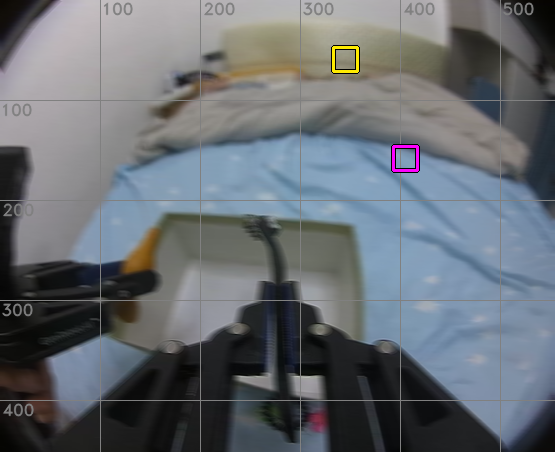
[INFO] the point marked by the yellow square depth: 43.8 inches
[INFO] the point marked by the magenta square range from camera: 18.9 inches
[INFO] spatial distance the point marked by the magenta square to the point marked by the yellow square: 48.3 inches
